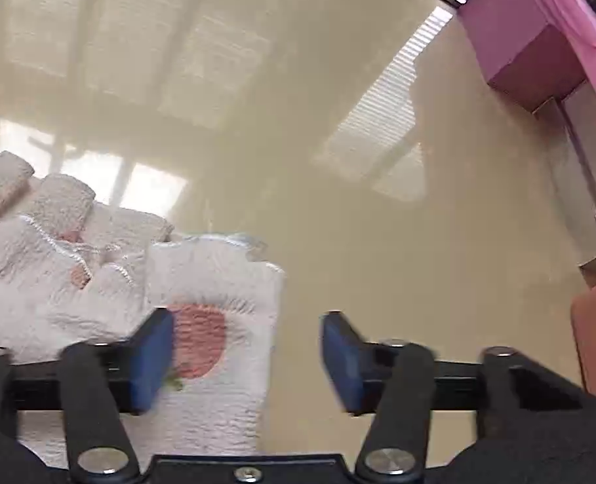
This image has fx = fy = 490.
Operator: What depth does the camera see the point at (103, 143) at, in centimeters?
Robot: 21.6
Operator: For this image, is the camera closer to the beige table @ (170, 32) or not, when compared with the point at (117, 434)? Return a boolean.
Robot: false
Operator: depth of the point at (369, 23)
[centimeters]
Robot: 39.4
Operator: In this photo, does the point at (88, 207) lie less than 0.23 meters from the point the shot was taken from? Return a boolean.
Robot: true
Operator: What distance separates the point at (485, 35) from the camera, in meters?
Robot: 0.475
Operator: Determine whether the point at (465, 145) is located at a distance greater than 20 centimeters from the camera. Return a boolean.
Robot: true
